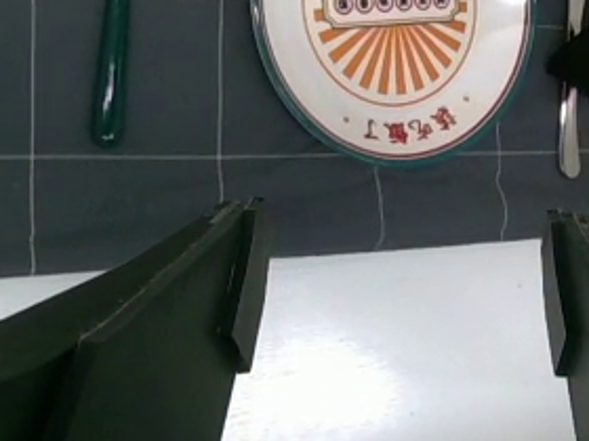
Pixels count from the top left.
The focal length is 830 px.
At what distance from the camera does the spot at 409,353 appear?
A: 80 centimeters B: 55 centimeters
B
Not the pixel distance, the real one: how far is the spot at 493,196 from the spot at 175,286?
A: 129 centimeters B: 77 centimeters C: 46 centimeters
C
How far is the spot at 468,82 from me, looking through this camera?
A: 33 centimeters B: 83 centimeters C: 21 centimeters D: 53 centimeters
D
Check the photo: how much farther is the spot at 329,229 than the spot at 175,286?
A: 39 centimeters B: 114 centimeters C: 66 centimeters
A
